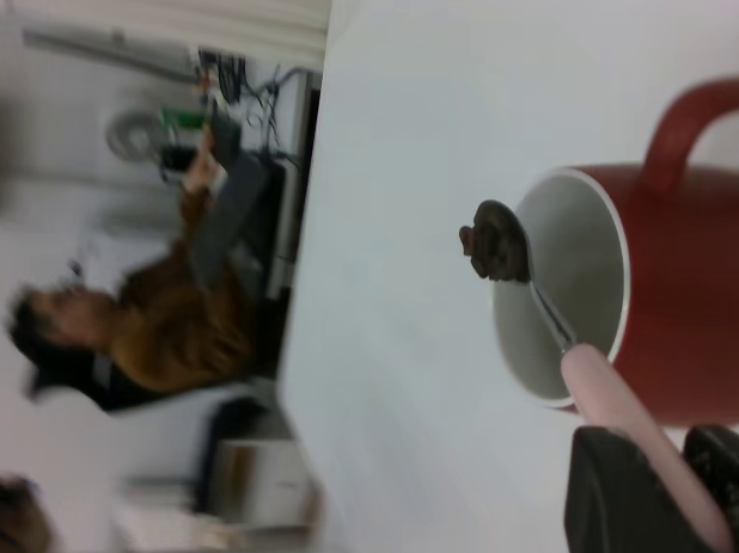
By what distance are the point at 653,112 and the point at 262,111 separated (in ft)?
3.84

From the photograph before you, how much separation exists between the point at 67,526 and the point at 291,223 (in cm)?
221.9

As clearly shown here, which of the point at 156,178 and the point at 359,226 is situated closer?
the point at 359,226

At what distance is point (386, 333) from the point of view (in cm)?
58.9

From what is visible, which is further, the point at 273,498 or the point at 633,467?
the point at 273,498

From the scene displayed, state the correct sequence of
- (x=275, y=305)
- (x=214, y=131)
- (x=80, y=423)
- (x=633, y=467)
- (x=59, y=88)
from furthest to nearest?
1. (x=80, y=423)
2. (x=59, y=88)
3. (x=214, y=131)
4. (x=275, y=305)
5. (x=633, y=467)

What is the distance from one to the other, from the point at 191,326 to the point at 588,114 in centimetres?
151.3

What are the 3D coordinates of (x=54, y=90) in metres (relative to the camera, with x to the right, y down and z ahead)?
(-1.069, -0.634, 2.488)

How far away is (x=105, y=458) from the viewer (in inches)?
111.26

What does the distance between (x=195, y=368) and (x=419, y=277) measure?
1304 mm

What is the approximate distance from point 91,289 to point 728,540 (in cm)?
203.4

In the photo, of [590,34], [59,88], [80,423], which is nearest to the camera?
[590,34]

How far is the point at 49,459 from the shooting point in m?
2.76

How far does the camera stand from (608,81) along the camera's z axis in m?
0.35

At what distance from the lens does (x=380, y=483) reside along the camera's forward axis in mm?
575

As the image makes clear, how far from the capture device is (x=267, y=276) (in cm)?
127.5

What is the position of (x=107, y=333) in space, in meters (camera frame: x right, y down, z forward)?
(-0.677, 0.148, 1.881)

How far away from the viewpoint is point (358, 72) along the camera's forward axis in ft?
2.28

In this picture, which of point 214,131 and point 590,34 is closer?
point 590,34

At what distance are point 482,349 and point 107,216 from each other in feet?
8.17

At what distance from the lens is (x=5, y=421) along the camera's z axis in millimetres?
2661

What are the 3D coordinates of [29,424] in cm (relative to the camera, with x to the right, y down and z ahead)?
(-125.1, 54.7, 269.0)

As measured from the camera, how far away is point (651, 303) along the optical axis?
205mm
